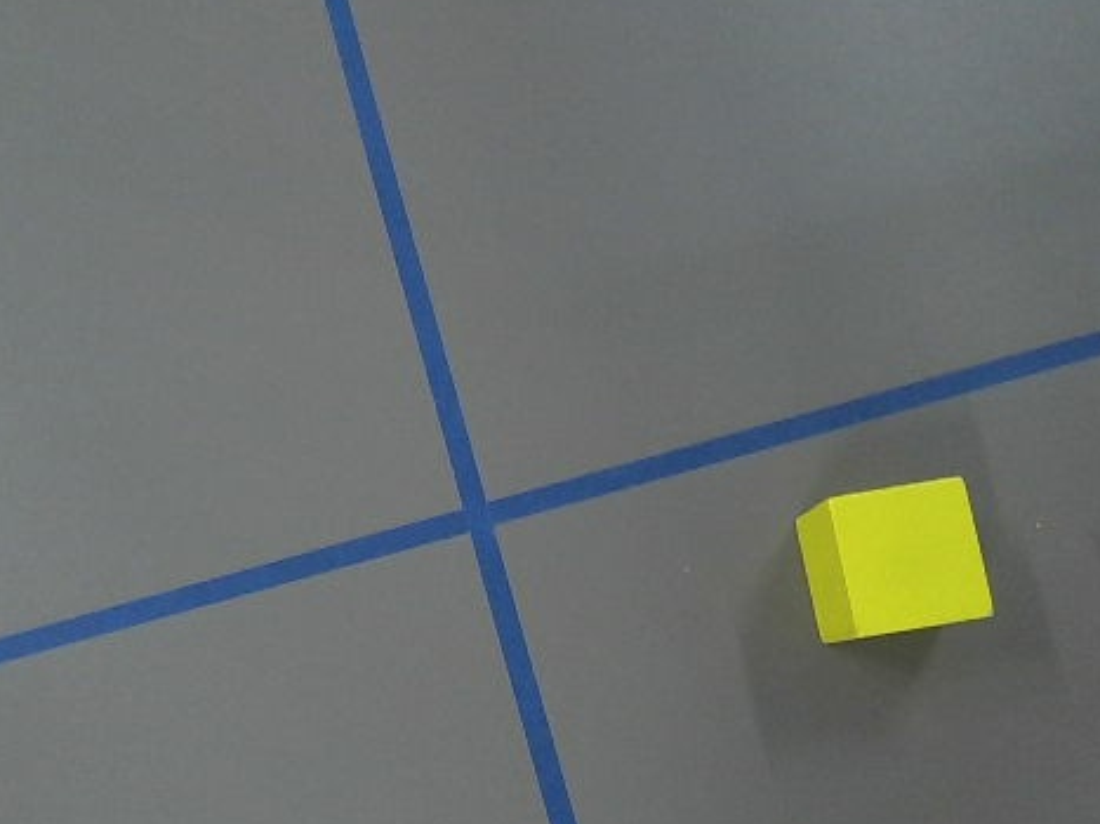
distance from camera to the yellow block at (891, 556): 0.39m
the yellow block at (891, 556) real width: 0.06m
